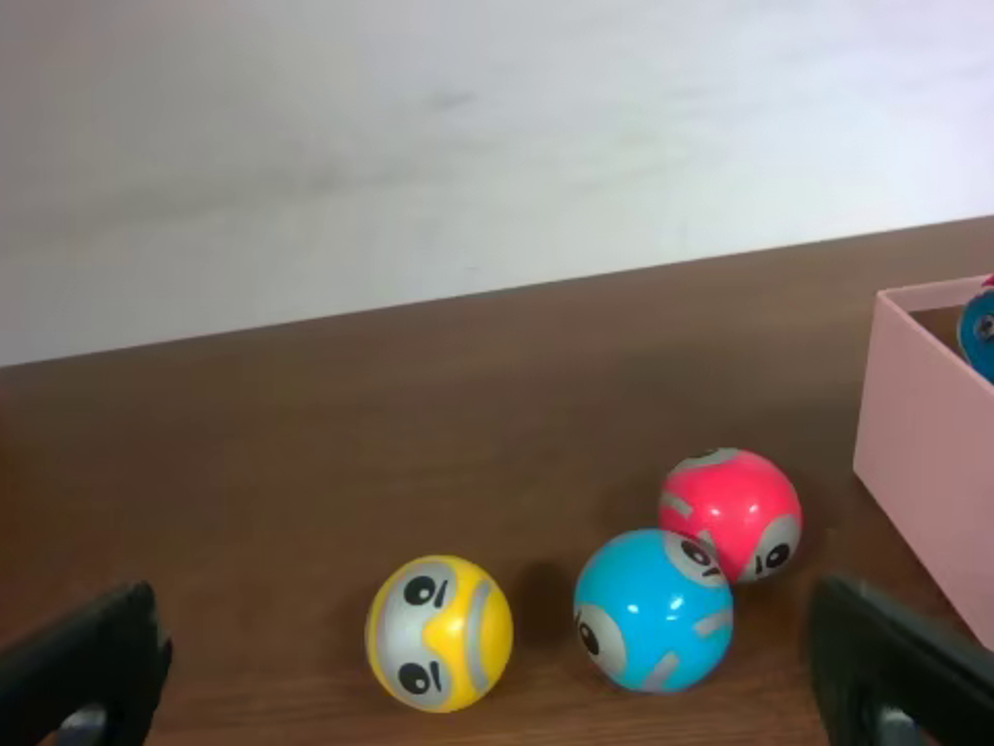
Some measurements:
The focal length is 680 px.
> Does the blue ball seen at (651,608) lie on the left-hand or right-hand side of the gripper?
right
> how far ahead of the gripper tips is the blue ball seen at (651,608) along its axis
4.1 inches
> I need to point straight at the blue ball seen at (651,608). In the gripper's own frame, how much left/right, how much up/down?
right: 2.2 inches and down: 4.1 inches
